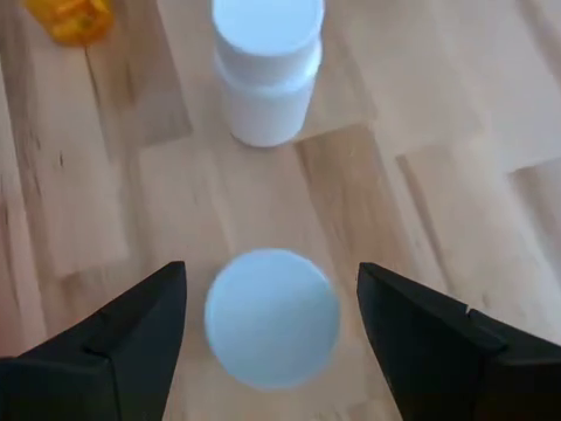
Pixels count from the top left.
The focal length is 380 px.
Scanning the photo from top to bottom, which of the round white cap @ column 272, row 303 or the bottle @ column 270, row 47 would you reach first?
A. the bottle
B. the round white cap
A
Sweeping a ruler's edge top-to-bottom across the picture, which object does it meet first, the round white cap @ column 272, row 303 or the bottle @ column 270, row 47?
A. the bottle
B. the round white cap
A
